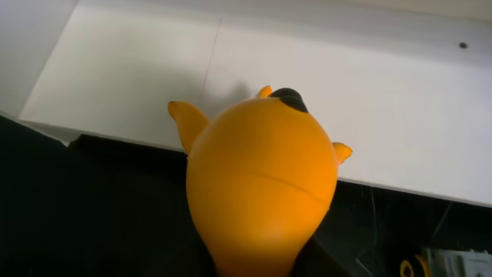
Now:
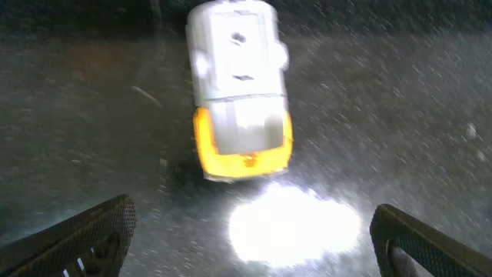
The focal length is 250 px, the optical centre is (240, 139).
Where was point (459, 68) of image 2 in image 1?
out of view
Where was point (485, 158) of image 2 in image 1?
out of view
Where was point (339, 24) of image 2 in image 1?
out of view
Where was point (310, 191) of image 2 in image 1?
out of view
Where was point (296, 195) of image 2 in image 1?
out of view
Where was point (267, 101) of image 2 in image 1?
out of view
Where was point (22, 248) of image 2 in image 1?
on the gripper
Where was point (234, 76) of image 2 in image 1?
out of view
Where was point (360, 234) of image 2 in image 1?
out of view
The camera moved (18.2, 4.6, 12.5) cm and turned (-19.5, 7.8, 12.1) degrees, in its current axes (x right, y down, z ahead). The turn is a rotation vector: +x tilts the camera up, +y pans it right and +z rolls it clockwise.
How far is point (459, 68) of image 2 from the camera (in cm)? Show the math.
Match in image 1: out of view, so can't triangulate
Depth by eye ≈ 21.5 cm
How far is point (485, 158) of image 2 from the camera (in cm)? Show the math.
Match in image 1: out of view, so can't triangulate
Depth by eye ≈ 21.6 cm
